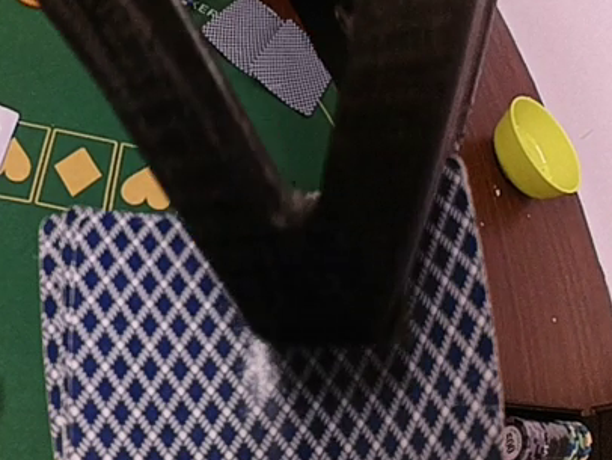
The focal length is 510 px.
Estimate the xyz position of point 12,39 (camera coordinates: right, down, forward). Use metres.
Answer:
(-0.203, -0.136, 0.302)

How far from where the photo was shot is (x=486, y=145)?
0.515m

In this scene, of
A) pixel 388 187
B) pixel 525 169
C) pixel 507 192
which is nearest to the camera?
pixel 388 187

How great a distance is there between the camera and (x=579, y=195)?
23.42 inches

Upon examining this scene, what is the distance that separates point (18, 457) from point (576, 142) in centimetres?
67.6

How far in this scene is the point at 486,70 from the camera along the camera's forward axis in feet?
1.935

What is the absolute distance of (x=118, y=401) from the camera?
5.8 centimetres

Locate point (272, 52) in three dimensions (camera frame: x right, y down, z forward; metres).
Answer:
(-0.026, -0.147, 0.405)

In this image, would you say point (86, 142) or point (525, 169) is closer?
point (86, 142)

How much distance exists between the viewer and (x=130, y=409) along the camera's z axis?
5.8 cm

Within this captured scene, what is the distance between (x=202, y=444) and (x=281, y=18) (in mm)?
441

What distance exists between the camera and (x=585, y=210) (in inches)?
23.04

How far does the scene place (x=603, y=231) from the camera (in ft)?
1.836

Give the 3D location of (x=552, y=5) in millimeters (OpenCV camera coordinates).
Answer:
(363, -325, 641)

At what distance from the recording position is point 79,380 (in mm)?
58

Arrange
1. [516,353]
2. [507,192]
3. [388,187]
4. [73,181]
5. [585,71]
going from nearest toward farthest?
[388,187] → [73,181] → [516,353] → [507,192] → [585,71]

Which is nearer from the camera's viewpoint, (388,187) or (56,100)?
(388,187)

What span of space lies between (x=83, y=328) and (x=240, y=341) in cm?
2.1

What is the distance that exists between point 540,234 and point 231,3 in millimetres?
380

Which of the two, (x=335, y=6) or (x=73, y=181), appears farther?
(x=73, y=181)

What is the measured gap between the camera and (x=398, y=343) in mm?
64

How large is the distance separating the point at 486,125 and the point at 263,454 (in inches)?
21.02

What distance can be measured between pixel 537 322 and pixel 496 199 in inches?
4.92
